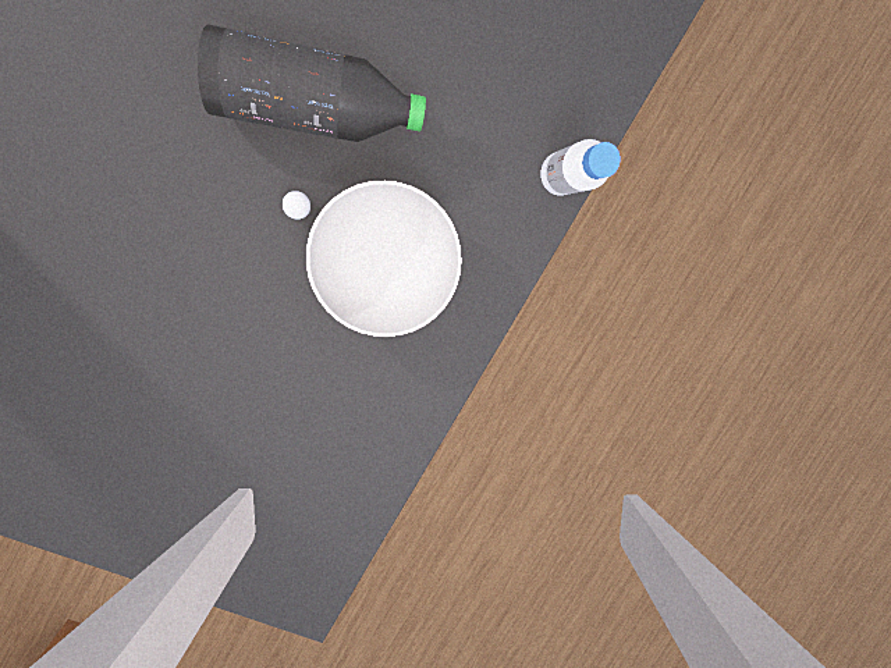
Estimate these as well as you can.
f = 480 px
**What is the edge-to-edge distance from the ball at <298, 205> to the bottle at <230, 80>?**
0.053 meters

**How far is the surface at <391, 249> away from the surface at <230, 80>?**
0.199 meters

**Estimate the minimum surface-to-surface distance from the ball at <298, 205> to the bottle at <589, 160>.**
0.241 meters

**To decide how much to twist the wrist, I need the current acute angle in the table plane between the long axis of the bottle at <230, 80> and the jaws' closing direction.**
7 degrees

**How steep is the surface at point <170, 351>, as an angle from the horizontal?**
0 degrees

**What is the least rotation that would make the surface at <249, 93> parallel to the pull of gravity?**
57 degrees

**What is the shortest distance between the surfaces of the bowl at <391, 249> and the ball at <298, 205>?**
0.021 meters

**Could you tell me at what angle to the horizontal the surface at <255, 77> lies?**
11 degrees

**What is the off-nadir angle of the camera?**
15 degrees

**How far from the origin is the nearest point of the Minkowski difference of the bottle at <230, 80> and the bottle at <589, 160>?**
0.137 meters

